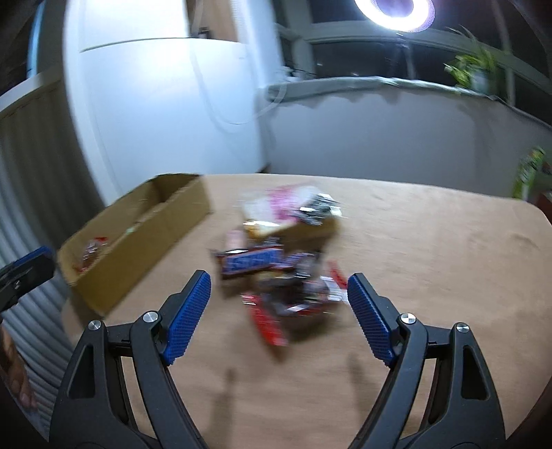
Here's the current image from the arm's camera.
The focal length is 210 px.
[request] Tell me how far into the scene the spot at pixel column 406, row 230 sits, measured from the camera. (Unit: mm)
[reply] 232
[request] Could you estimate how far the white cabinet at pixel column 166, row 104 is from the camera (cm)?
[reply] 39.8
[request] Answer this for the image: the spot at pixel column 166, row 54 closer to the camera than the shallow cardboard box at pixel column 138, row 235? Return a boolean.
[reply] false
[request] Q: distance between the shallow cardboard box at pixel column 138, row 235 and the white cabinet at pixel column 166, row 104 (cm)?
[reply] 35.3
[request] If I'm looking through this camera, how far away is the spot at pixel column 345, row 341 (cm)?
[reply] 14.1
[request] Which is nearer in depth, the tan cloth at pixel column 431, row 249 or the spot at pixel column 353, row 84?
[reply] tan cloth at pixel column 431, row 249
